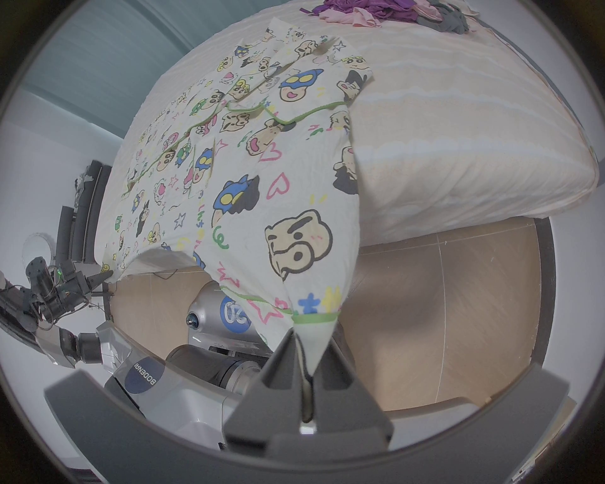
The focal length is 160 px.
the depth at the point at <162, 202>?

20.1 centimeters

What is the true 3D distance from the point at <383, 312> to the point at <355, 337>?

13.0 centimeters

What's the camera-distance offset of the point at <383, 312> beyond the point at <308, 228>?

39.4 centimeters

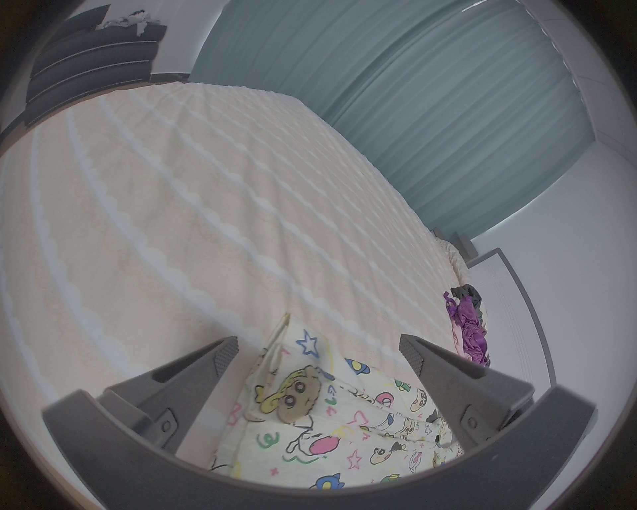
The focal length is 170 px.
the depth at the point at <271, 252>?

20.3 centimeters

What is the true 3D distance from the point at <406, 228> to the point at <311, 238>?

59.4 centimeters

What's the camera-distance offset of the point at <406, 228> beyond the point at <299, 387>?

58.5 centimeters

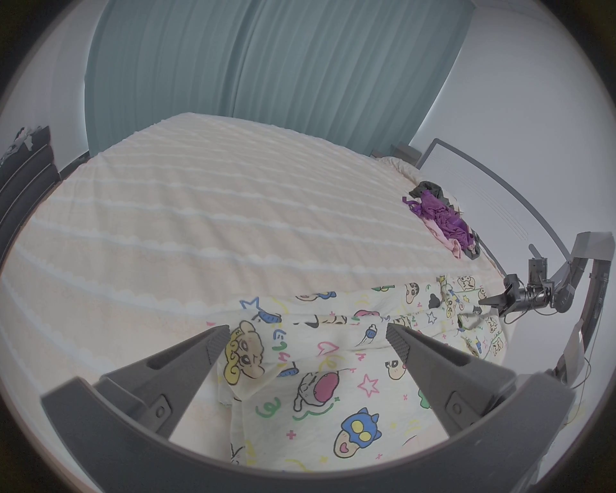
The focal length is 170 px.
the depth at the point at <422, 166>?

131.5 centimeters

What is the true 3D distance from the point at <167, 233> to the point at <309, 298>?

21.2 centimeters

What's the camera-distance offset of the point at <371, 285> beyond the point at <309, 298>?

7.4 centimeters

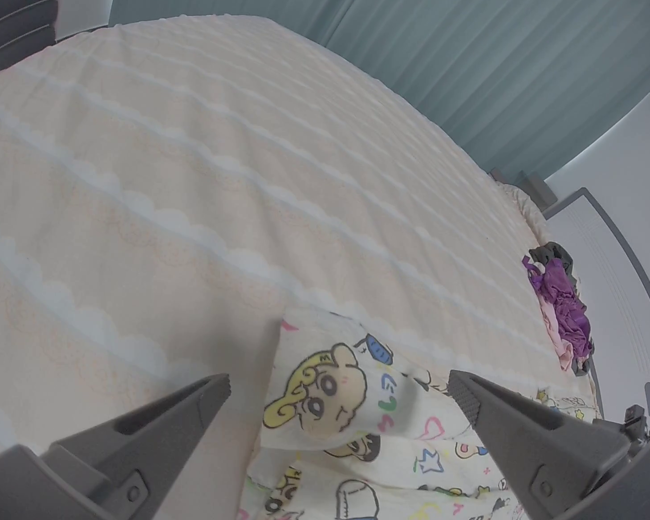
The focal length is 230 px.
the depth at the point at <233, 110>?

22.7 centimeters

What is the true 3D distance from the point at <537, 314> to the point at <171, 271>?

66.5 centimeters

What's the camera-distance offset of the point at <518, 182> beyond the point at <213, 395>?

127.5 centimeters

